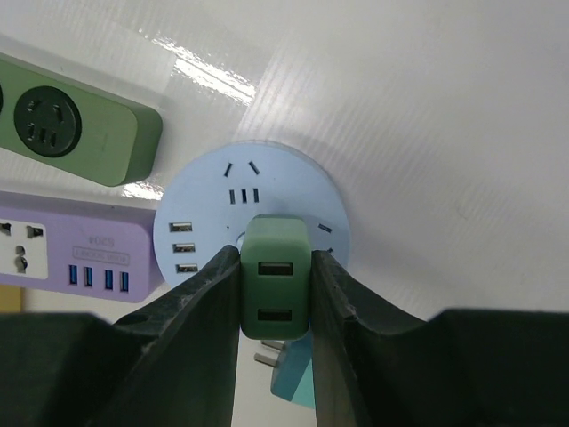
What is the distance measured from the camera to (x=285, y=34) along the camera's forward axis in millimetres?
191

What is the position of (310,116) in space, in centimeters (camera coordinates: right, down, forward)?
(1.6, -5.4, 19.9)

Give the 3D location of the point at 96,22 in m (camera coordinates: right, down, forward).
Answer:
(-0.106, -0.107, 0.197)

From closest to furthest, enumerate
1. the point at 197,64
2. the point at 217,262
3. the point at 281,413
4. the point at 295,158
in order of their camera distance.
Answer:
the point at 217,262 → the point at 295,158 → the point at 197,64 → the point at 281,413

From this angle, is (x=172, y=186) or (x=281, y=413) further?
(x=281, y=413)

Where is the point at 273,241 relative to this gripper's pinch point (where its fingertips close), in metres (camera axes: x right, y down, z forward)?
(-0.001, -0.008, -0.024)

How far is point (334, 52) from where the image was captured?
191 mm

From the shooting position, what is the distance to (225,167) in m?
0.180

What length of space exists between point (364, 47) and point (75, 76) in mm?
168

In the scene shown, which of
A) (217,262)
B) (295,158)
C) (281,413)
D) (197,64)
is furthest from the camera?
(281,413)

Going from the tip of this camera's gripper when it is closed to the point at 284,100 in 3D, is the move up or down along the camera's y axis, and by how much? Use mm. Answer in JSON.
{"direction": "up", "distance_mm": 81}

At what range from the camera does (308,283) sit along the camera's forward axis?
0.410 ft

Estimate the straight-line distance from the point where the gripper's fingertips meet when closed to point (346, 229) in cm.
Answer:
4.9

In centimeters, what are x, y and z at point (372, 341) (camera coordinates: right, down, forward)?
(1.3, 1.9, 5.1)

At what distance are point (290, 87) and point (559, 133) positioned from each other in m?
0.151

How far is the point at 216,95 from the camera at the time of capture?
0.658ft

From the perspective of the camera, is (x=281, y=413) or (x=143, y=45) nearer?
(x=143, y=45)

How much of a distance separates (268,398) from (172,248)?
132mm

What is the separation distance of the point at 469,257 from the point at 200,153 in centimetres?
17.4

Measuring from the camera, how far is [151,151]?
0.669ft

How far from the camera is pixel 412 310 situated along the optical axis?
8.63 inches

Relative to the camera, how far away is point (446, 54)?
7.33 inches

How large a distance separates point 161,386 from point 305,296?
0.240 feet

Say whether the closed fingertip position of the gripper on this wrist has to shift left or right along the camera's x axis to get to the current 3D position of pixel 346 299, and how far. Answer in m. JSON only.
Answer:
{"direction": "right", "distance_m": 0.019}

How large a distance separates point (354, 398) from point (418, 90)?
0.173 meters

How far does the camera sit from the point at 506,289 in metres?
0.211
